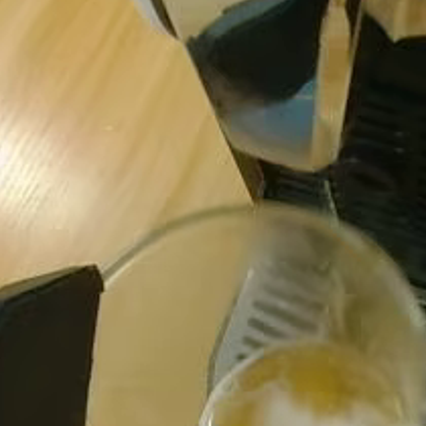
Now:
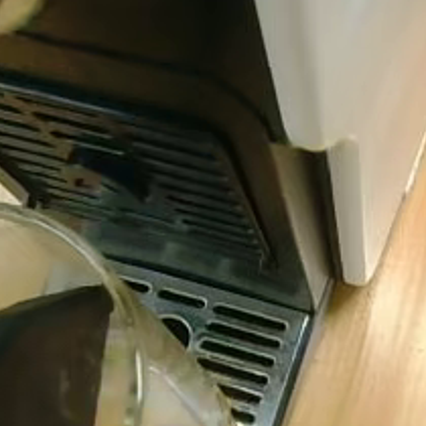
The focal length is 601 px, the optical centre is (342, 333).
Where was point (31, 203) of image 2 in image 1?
[266, 195]
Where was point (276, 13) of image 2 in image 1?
out of view
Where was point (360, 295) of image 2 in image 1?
out of view
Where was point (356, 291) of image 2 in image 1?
out of view
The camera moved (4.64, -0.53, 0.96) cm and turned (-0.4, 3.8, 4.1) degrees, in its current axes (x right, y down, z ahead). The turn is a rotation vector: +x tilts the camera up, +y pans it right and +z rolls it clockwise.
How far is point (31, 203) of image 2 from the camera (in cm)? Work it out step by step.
Match in image 1: (266, 195)
Lens distortion: small
With the camera's turn undone = (266, 195) rotated by (0.4, -3.8, -4.1) degrees = (215, 196)
Shift in x = 215 - 31 = 184 px
Pixels from centre = 215 - 342 = -127 px
Depth = (focal length * move right - pixels from centre * move ahead) / shift = (601 * 4.64 - (-127) * 0.96) / 184 = (2788.64 - (-121.92)) / 184 = 2910.56 / 184 = 15.8 cm
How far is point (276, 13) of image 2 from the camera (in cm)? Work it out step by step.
Match in image 1: out of view, so can't triangulate
Depth ~ 7.6 cm
